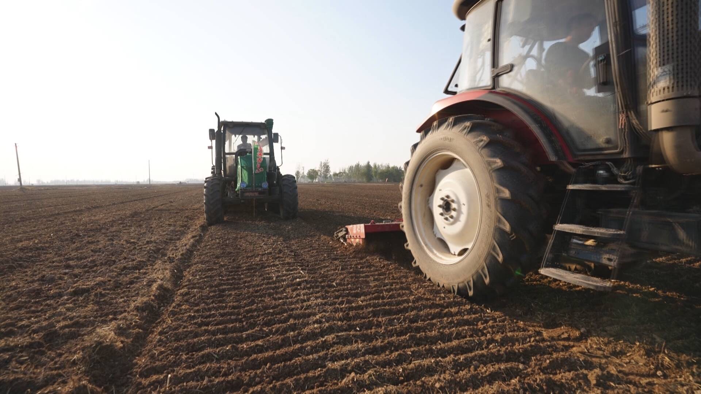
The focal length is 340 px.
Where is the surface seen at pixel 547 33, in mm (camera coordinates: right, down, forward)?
(1295, -1079, 2258)

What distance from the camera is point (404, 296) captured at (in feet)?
8.63

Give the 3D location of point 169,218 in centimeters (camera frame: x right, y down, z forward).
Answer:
(-452, 53, 858)

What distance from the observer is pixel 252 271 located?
137 inches

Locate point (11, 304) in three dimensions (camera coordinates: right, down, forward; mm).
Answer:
(-2562, 815, 2596)

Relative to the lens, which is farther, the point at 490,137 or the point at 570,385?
the point at 490,137

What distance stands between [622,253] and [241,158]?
7.20 meters

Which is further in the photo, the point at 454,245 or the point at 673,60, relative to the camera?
the point at 454,245

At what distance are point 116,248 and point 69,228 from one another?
3224 millimetres

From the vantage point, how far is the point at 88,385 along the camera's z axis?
5.14 ft

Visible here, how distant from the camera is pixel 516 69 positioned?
2436mm

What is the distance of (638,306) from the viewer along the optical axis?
2.28 meters

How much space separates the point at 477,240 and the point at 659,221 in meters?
0.90

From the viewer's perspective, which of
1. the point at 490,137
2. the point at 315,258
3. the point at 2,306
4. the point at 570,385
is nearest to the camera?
the point at 570,385

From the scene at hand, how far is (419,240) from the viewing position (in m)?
2.88

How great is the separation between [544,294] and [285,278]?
7.06 feet

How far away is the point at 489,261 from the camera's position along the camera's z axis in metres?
2.05

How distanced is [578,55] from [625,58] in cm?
28

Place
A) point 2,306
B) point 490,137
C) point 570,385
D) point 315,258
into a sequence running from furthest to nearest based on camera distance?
1. point 315,258
2. point 2,306
3. point 490,137
4. point 570,385

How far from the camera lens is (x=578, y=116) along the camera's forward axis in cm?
205

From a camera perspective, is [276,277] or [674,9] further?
[276,277]

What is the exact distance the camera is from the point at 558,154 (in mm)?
2070

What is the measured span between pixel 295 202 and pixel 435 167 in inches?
201
